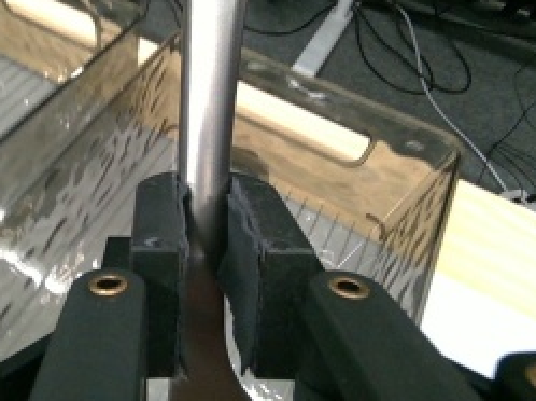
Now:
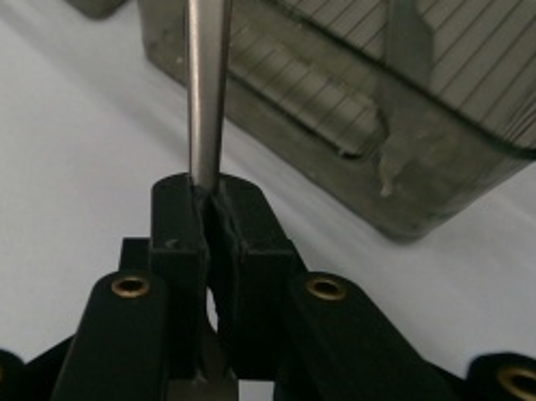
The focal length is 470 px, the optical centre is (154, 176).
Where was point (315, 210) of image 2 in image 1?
out of view
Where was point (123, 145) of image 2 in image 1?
out of view
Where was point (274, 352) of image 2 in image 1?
on the gripper
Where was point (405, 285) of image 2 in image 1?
out of view
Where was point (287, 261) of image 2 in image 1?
on the gripper
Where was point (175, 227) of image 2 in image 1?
on the gripper
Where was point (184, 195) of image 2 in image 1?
on the gripper
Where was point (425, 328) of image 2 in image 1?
out of view
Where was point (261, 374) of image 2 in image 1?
on the gripper
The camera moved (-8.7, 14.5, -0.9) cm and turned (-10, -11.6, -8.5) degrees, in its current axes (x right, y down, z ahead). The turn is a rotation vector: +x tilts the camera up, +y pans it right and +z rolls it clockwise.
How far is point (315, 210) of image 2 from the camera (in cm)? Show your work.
In image 1: out of view, so can't triangulate
Depth by eye ≈ 19.1 cm
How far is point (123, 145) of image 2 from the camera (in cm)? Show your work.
In image 1: out of view, so can't triangulate
Depth by eye ≈ 20.9 cm
